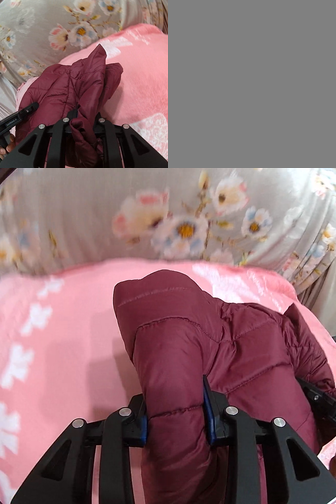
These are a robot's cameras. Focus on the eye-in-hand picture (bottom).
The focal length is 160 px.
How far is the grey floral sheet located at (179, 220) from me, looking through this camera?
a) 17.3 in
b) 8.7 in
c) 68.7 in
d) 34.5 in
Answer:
a
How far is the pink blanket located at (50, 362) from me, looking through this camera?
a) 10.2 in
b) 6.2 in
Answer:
a
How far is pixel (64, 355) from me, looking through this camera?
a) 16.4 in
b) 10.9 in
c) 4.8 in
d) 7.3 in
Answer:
b
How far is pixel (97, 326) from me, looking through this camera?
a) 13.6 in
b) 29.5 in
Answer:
a
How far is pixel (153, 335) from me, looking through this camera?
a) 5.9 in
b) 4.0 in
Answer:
b
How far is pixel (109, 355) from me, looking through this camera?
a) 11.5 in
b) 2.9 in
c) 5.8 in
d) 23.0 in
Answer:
a
